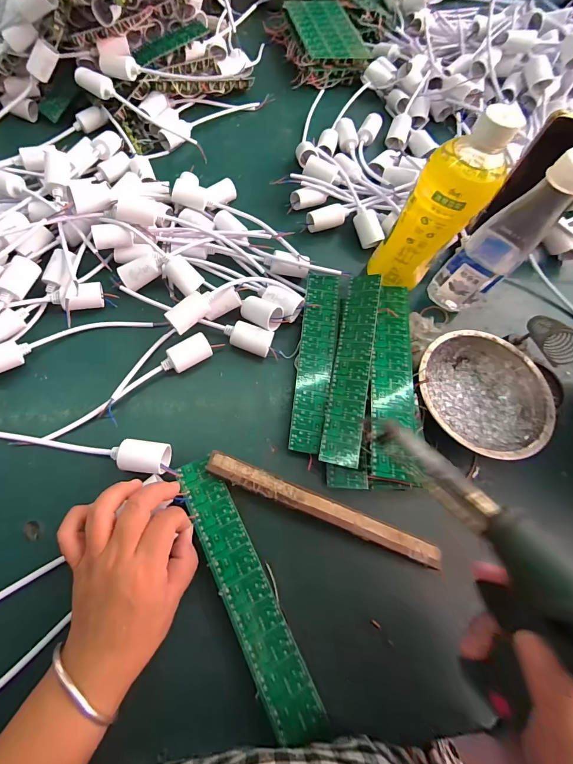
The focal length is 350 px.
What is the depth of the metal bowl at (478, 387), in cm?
36.1
